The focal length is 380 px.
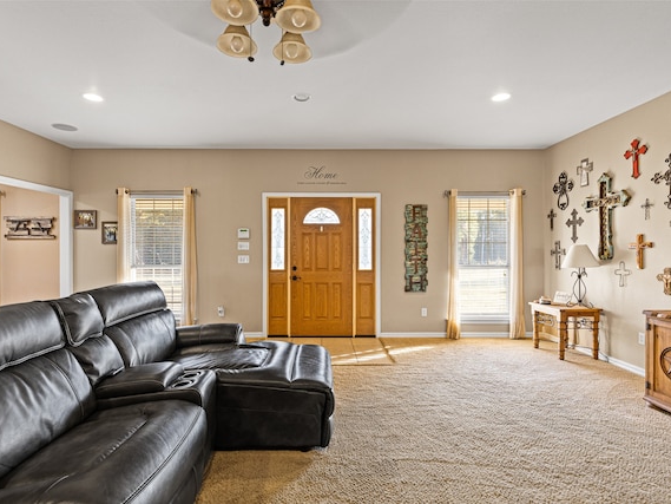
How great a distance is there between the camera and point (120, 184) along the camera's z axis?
535 cm

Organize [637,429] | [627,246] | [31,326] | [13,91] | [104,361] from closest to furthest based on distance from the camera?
[31,326]
[104,361]
[637,429]
[13,91]
[627,246]

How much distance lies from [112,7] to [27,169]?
3379mm

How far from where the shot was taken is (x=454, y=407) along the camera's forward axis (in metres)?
3.10

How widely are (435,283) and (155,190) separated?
429 cm

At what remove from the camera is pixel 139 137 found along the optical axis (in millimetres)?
4799

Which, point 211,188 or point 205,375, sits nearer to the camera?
point 205,375

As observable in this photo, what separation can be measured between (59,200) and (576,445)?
21.6 ft

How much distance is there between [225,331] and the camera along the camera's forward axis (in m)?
3.26

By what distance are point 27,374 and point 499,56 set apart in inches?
140

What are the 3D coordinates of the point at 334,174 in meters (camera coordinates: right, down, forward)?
(-0.02, -1.13, 5.47)

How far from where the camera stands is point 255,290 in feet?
17.8

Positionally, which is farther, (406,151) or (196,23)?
(406,151)

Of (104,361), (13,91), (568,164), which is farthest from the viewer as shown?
(568,164)

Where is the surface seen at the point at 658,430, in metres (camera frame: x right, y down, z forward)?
(2.30, 1.27, 2.76)

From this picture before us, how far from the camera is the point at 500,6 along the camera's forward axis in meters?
2.33

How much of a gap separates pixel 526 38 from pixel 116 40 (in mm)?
2886

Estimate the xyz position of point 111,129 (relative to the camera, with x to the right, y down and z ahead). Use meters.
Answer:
(-2.71, -1.48, 4.47)

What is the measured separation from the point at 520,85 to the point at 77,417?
159 inches

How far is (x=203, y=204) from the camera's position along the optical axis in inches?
212

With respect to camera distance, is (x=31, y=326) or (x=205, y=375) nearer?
(x=31, y=326)

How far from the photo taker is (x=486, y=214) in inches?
221

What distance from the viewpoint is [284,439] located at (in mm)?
2358
